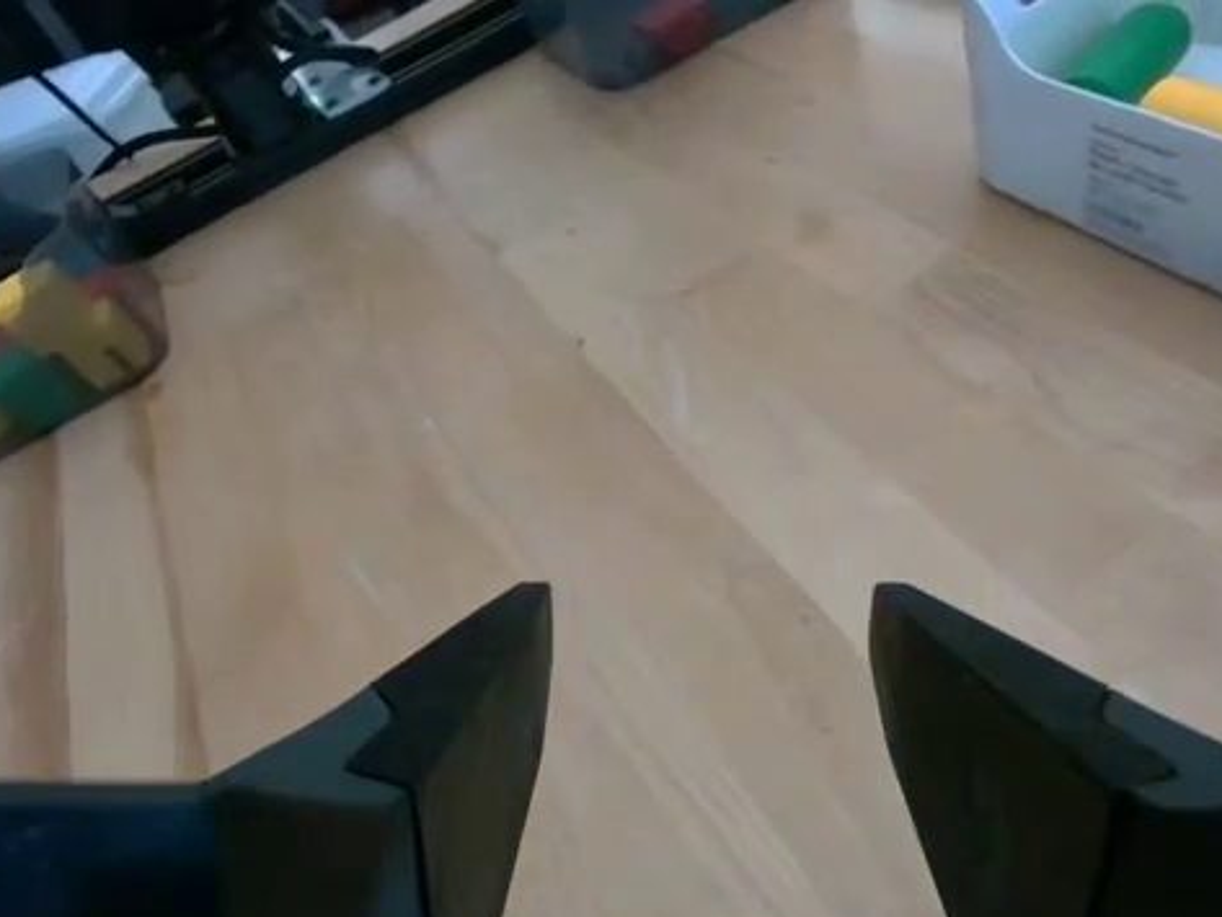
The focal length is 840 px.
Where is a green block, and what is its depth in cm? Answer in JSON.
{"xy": [21, 383], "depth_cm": 41.4}
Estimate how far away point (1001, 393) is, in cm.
27.6
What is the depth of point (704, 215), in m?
0.39
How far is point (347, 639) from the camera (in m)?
0.29
